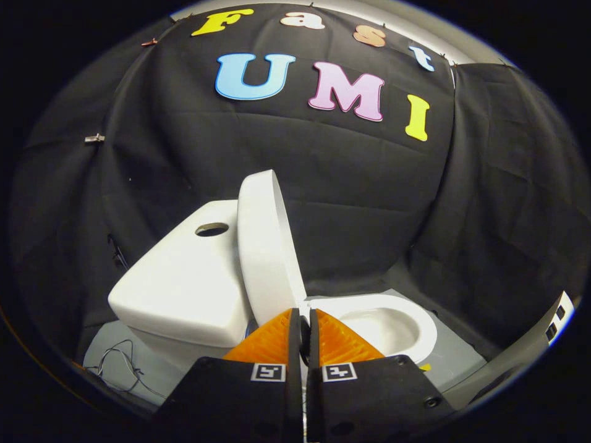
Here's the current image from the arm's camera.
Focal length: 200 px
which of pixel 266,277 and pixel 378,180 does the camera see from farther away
Pixel 378,180.
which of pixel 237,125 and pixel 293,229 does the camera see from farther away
Pixel 293,229.
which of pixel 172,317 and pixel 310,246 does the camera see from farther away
Pixel 310,246.
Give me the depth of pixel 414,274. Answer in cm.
109.2 centimetres.
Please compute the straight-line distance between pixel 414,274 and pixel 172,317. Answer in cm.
133.2 centimetres.
